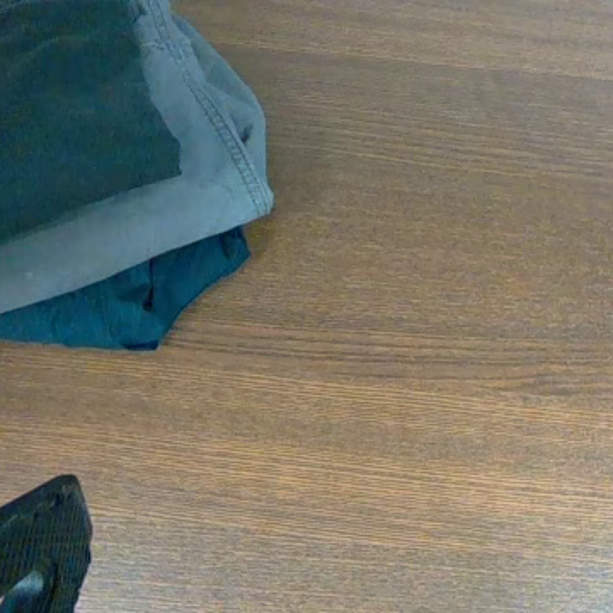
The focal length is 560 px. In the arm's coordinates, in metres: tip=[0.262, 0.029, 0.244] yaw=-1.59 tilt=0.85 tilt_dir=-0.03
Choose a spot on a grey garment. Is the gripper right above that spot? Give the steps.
Grey garment: at (40, 126)
Going straight down, the gripper lands at: (352, 527)
Offset right in the image ≈ -0.174 m
Offset up in the image ≈ 0.198 m
Image right, in the arm's axes = (cos(yaw), sin(yaw)) = (cos(-1.59), sin(-1.59)) = (-0.019, -1.000)
Image up, in the arm's axes = (-sin(yaw), cos(yaw)) = (1.000, -0.019)
Move = offset right × image right + offset up × image up = -0.174 × (-0.019, -1.000) + 0.198 × (1.000, -0.019) = (0.201, 0.170) m
Goal = tip + move = (0.262, 0.029) + (0.201, 0.170) = (0.463, 0.199) m
Distance to move = √(0.201² + 0.170²) = 0.263 m
Lined up (within 0.02 m)? 0.263 ≥ 0.02, so no
